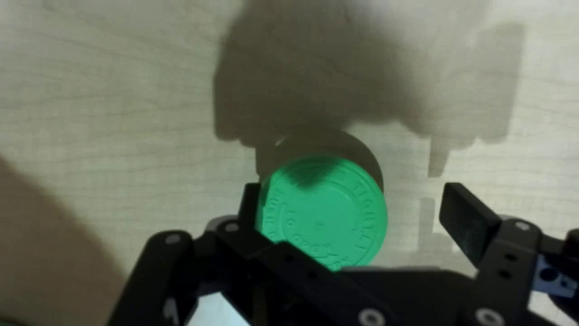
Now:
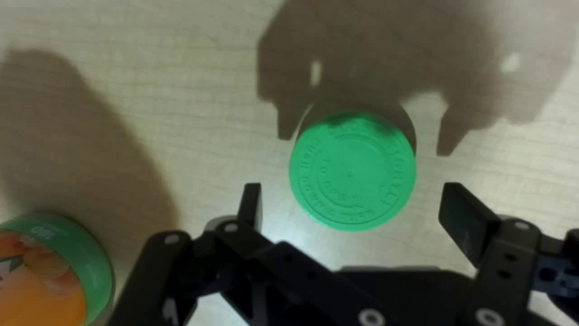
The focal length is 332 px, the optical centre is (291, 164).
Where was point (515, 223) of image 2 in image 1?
on the gripper
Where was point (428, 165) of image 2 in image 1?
[398, 198]
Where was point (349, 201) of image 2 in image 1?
[323, 251]
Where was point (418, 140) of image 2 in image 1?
[384, 175]
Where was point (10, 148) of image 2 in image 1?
out of view
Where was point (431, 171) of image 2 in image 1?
[401, 203]
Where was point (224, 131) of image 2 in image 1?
[176, 195]
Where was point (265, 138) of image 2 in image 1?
[223, 196]
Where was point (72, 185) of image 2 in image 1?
[8, 284]
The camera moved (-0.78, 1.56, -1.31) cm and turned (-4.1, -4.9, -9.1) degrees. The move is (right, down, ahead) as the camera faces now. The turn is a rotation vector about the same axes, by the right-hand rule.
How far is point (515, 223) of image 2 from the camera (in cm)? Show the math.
Match in image 1: it moves with the camera, so can't triangulate
Estimated depth ≈ 12.0 cm
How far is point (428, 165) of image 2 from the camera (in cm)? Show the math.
Match in image 1: (398, 198)
Lens distortion: small
Corrected for the turn = (398, 198) rotated by (4.1, 4.9, 9.1) degrees = (424, 194)
Shift in y = 194 - 165 = 29 px
Pixels from centre = 194 - 164 = 30 px
Depth = (focal length * move down - pixels from centre * move ahead) / shift = (332 * 1.56 - 30 * (-1.31)) / 29 = (517.92 - (-39.3)) / 29 = 557.22 / 29 = 19.2 cm
